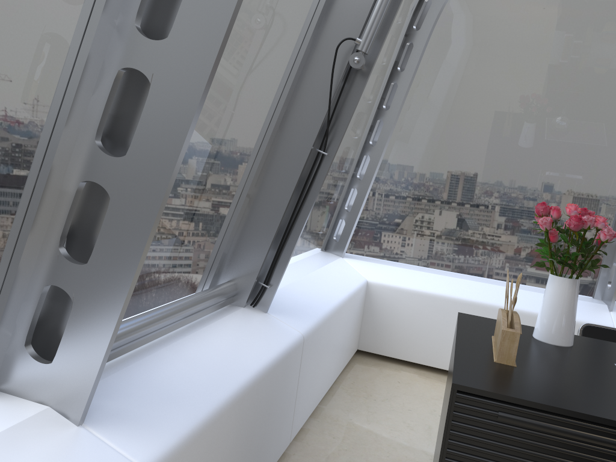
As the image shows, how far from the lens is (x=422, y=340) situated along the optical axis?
13.7 feet

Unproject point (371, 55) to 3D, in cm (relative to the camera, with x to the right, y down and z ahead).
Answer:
(29, -81, 245)

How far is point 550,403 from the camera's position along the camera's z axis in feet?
5.20

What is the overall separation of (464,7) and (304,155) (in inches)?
85.8

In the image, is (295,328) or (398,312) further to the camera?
(398,312)

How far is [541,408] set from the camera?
62.0 inches

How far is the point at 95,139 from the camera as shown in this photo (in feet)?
4.35

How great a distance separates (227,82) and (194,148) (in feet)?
0.88

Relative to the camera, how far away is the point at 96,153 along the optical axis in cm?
132

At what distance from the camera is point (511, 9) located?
3.75 meters

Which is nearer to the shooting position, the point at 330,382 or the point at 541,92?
the point at 330,382

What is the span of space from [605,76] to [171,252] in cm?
326

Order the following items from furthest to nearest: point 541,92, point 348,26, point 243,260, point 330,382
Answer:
point 541,92 → point 330,382 → point 243,260 → point 348,26

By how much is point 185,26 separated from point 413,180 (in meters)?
3.39

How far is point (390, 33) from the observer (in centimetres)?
366

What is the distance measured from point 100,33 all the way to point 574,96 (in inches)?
140

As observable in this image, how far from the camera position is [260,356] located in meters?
2.23

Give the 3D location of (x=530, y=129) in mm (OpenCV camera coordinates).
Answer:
(1662, -762, 3988)

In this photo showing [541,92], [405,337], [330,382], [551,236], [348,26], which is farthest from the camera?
[405,337]

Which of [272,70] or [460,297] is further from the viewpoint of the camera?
[460,297]

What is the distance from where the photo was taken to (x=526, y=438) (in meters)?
1.60

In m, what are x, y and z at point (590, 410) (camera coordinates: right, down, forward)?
(0.83, 0.53, 1.57)

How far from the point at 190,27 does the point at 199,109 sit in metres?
0.18
